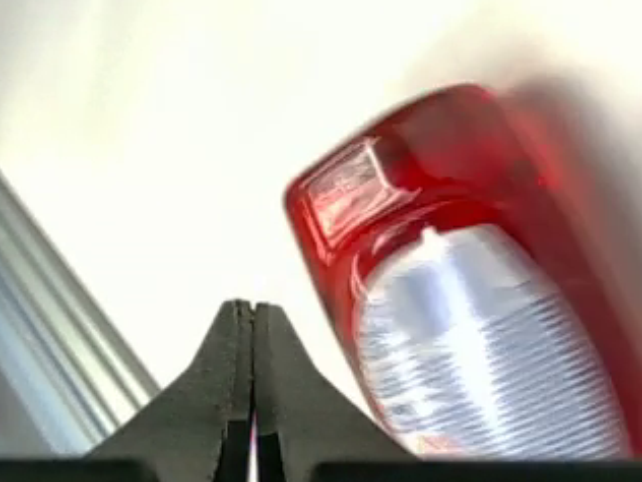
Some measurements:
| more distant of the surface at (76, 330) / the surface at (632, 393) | The surface at (76, 330). |
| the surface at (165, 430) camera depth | 9 centimeters. |
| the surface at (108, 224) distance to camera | 45 centimeters. |
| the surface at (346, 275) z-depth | 25 centimeters. |
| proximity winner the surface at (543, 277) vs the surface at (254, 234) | The surface at (543, 277). |
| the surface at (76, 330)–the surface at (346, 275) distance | 31 centimeters. |
